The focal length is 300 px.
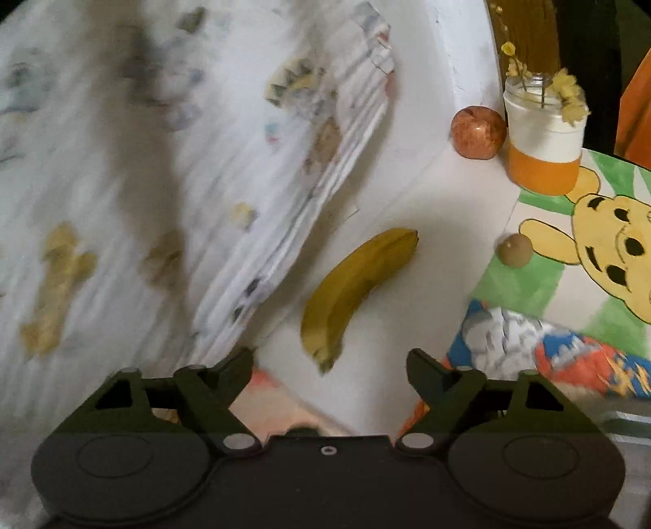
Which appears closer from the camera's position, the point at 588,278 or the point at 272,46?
the point at 272,46

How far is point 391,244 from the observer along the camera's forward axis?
233 mm

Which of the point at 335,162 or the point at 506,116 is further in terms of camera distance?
the point at 506,116

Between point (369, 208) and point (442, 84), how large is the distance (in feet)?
0.621

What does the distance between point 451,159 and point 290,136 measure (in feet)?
0.755

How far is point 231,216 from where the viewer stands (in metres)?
0.171

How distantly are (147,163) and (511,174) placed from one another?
0.311 meters

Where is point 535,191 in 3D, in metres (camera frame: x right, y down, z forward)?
(0.201, -0.086, 0.238)

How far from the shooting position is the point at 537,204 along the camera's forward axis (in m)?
0.234

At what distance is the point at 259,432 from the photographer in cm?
19.8

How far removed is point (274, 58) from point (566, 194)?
282mm

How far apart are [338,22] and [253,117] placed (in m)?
0.092

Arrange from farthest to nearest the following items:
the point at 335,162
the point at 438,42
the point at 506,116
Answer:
the point at 506,116 > the point at 438,42 > the point at 335,162

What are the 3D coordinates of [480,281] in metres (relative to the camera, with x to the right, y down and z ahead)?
(0.115, 0.001, 0.212)

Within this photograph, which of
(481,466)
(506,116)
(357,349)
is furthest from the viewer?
(506,116)

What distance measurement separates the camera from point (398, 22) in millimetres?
212

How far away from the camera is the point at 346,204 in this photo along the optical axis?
264 millimetres

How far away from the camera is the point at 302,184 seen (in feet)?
0.600

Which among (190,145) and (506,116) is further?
(506,116)

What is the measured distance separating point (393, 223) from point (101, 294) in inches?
9.57

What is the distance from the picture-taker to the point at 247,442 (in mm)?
53

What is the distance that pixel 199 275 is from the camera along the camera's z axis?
17.3cm

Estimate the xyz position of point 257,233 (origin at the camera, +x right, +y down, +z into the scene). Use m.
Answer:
(-0.044, -0.029, 0.183)
